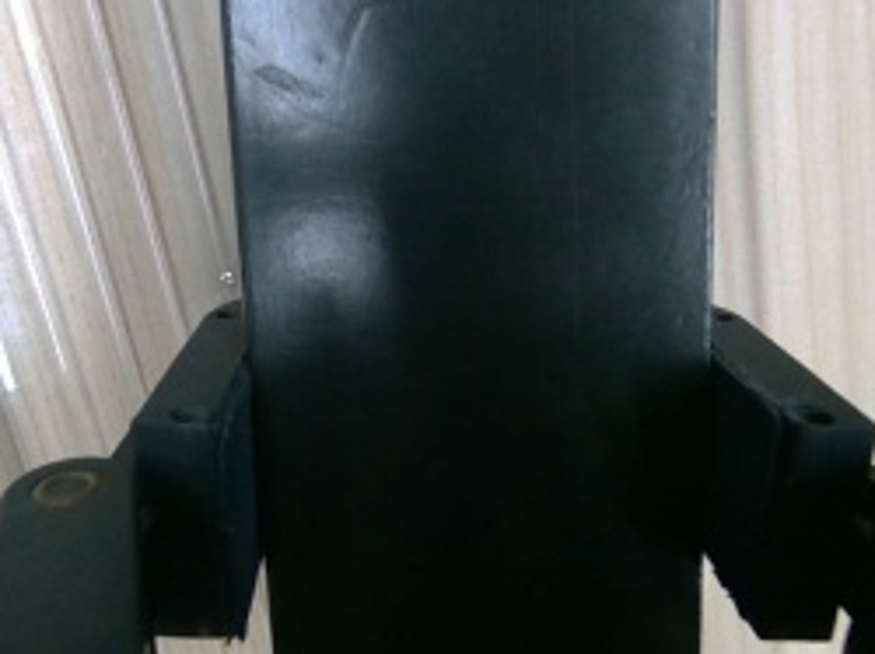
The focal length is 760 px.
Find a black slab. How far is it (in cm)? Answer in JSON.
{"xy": [470, 64], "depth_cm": 7.5}
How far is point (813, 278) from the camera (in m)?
0.172
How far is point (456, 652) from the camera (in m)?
0.084
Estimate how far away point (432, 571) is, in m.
0.083
